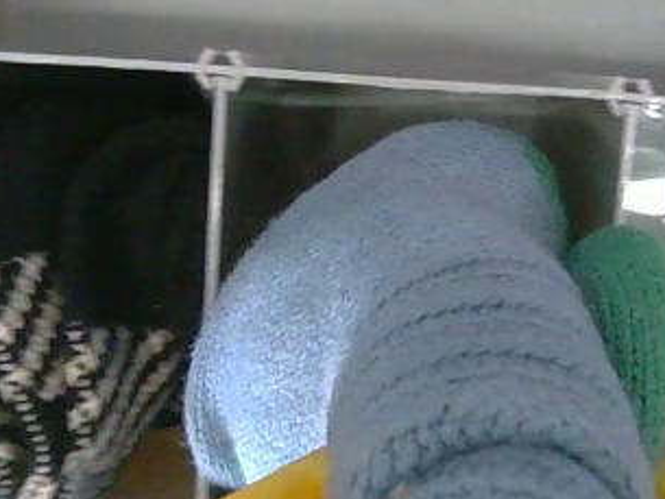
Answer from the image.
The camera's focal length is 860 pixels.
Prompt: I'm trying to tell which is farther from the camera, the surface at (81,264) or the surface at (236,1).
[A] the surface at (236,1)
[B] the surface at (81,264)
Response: A

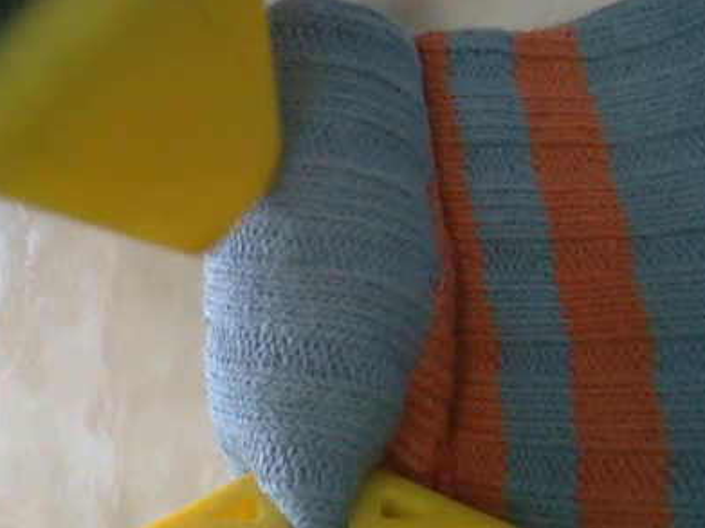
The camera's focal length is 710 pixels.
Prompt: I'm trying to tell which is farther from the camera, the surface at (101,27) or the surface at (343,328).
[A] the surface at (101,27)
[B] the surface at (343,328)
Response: B

